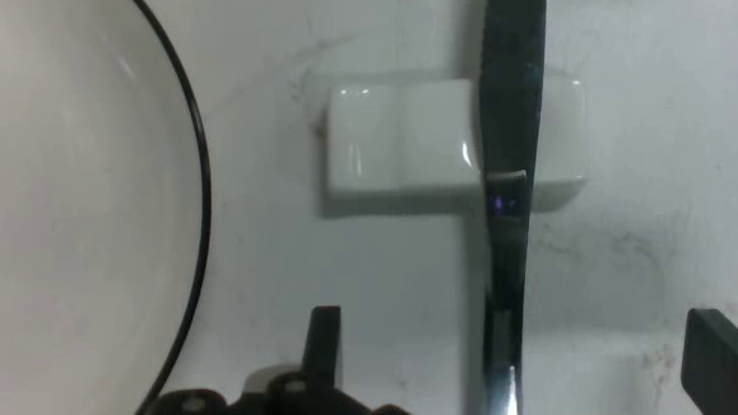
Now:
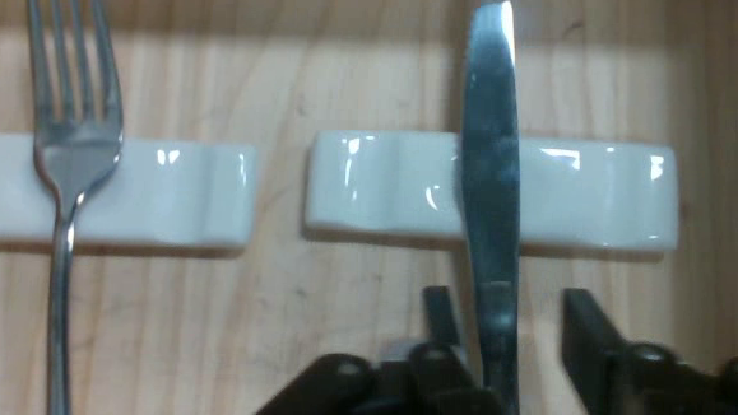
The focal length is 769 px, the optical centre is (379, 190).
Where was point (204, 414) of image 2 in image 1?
out of view
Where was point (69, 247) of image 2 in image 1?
out of view
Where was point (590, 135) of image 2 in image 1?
out of view
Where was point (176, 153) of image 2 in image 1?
out of view
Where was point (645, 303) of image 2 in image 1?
out of view
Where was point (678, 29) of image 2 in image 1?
out of view
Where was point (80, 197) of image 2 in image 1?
out of view
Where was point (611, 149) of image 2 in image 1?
out of view
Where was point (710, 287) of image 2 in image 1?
out of view
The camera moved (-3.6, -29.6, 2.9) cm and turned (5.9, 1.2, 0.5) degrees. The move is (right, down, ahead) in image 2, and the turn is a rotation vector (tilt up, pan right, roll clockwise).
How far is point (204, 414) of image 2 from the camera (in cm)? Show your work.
Match in image 1: out of view, so can't triangulate
Estimated depth ≈ 22.3 cm
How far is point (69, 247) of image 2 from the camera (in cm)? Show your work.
Match in image 1: out of view, so can't triangulate
Estimated depth ≈ 22.7 cm
